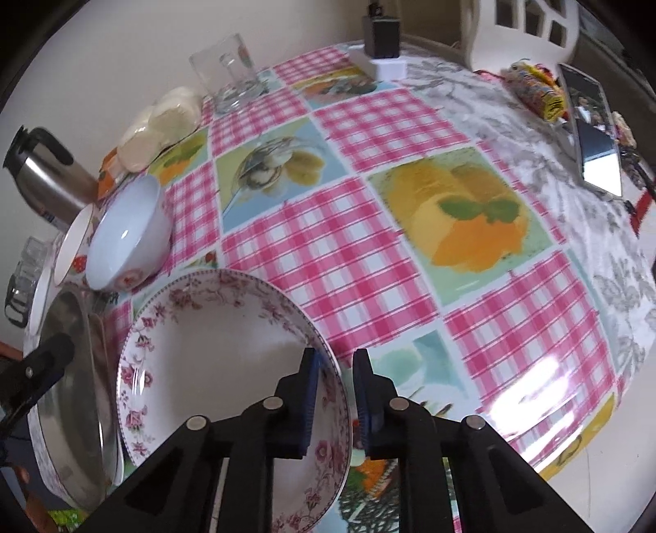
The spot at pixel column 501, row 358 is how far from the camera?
0.122 m.
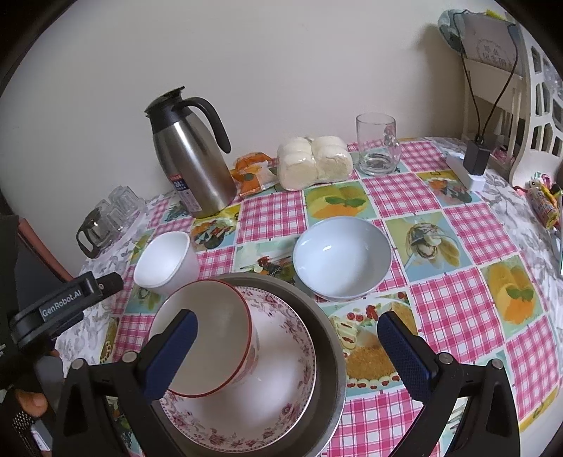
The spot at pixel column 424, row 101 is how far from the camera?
0.421 m.
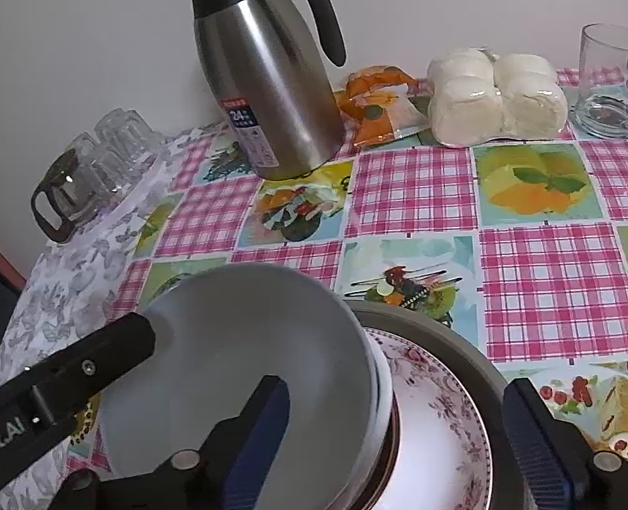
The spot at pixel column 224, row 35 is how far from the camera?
0.343 m.
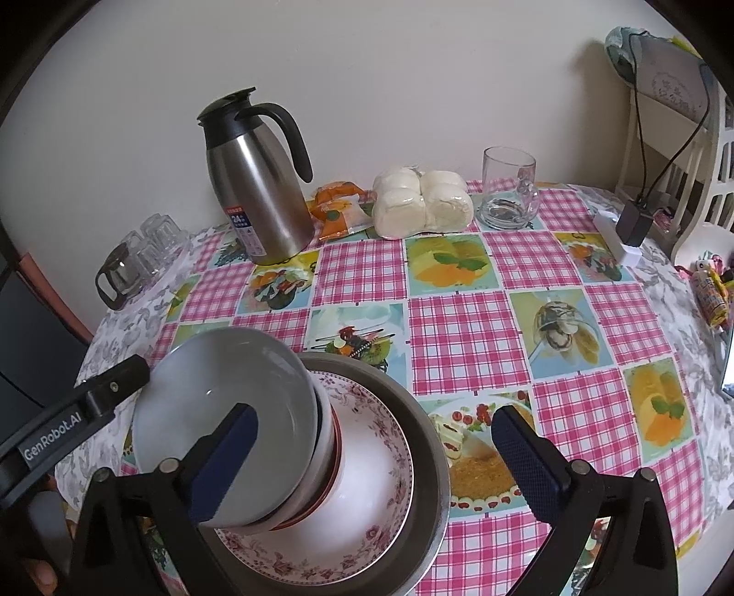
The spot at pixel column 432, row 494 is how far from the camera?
0.162 m.
